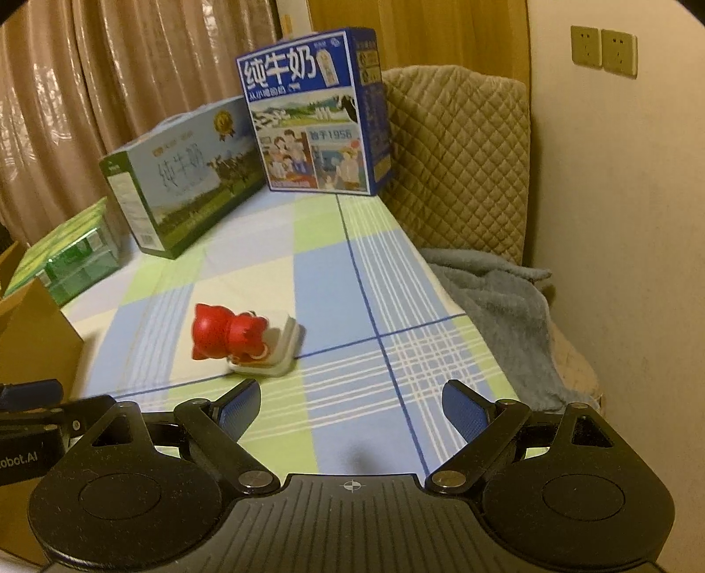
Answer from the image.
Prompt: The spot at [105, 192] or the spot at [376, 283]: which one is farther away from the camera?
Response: the spot at [105, 192]

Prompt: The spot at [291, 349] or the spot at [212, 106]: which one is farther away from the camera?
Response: the spot at [212, 106]

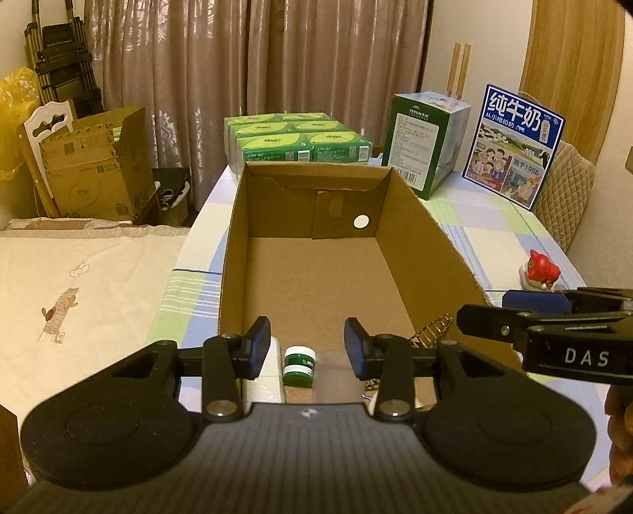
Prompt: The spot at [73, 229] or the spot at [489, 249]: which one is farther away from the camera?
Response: the spot at [73, 229]

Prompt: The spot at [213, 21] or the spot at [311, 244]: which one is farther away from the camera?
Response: the spot at [213, 21]

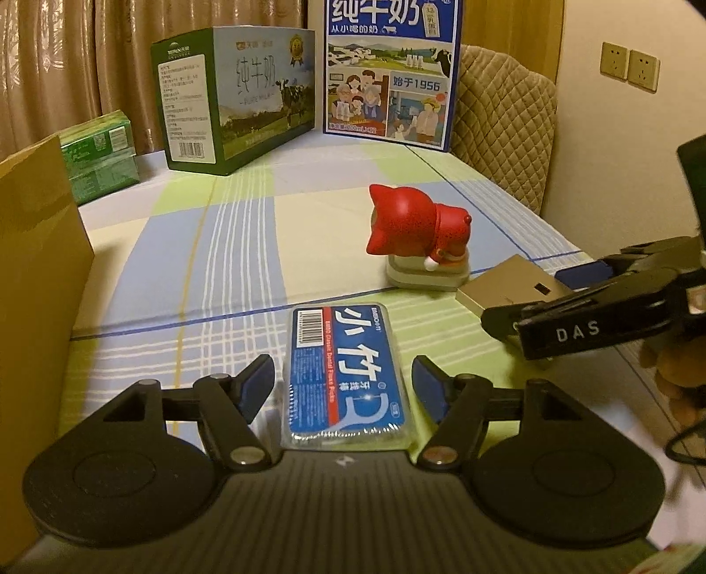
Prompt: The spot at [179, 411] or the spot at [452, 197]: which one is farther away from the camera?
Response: the spot at [452, 197]

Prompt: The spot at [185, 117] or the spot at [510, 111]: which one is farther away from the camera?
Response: the spot at [510, 111]

